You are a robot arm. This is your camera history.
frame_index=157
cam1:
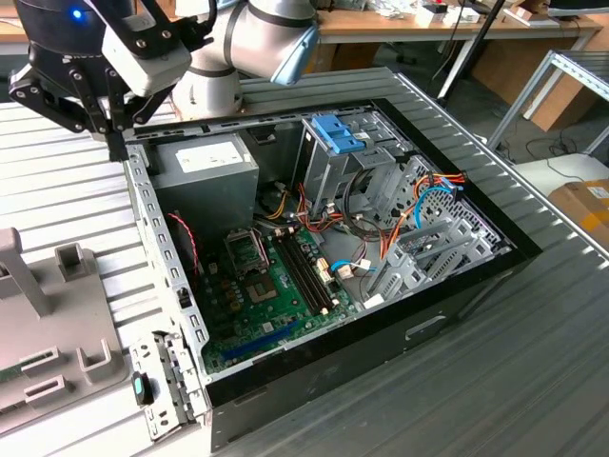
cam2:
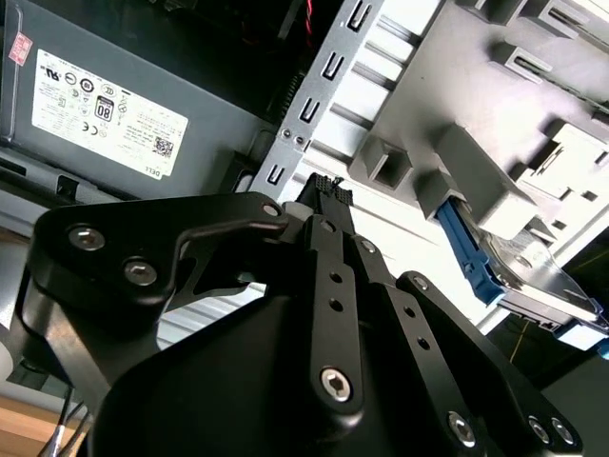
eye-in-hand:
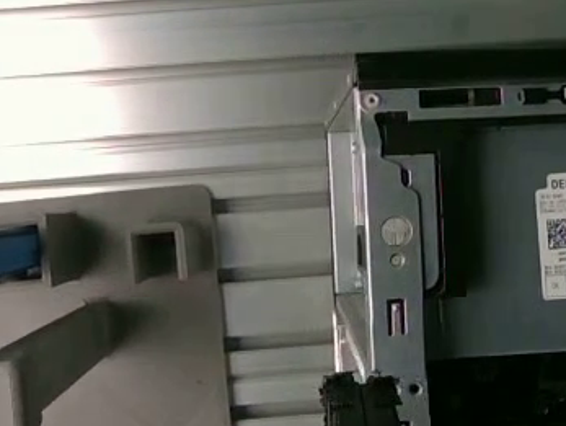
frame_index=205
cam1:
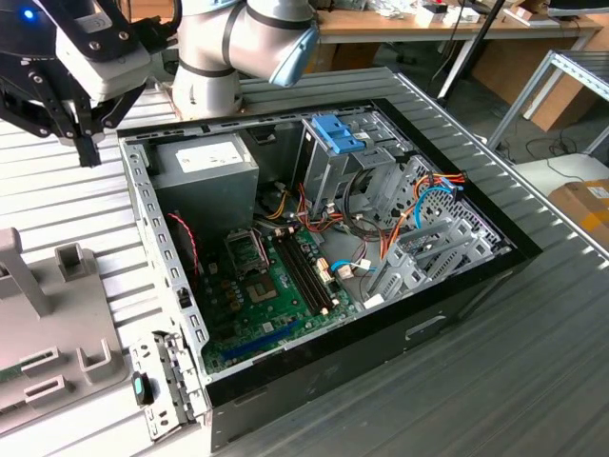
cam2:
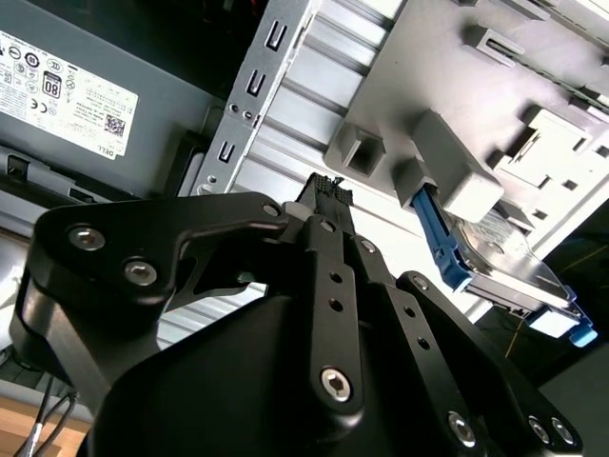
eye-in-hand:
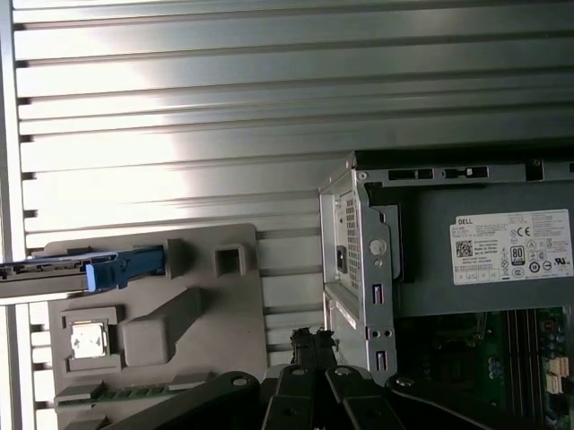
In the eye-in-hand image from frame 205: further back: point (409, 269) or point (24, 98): point (24, 98)
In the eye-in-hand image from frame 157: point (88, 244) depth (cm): 37.0
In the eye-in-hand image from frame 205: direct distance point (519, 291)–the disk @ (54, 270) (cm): 28.8
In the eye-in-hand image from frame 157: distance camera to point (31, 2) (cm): 37.0
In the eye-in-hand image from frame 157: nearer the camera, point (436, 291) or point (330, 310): point (436, 291)
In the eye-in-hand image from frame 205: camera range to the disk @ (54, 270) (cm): 21.6
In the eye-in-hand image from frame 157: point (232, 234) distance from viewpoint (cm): 37.3
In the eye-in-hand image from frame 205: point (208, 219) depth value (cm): 37.0
